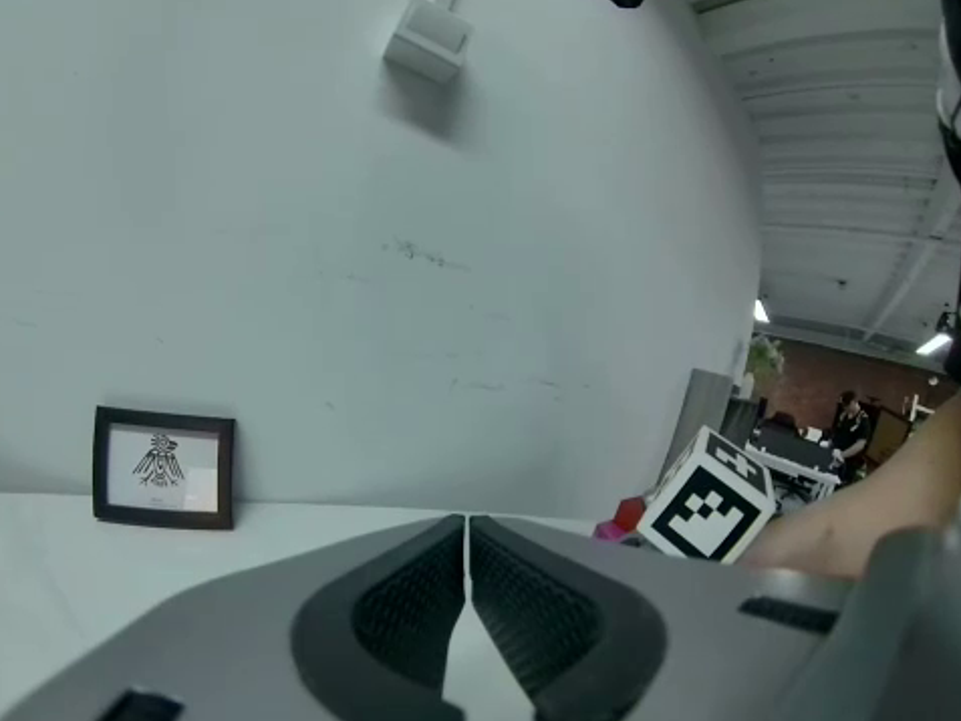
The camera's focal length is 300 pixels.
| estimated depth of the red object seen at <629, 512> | 35.0 cm |
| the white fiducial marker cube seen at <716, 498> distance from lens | 14.9 cm |
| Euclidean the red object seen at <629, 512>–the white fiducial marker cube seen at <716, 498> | 23.8 cm |
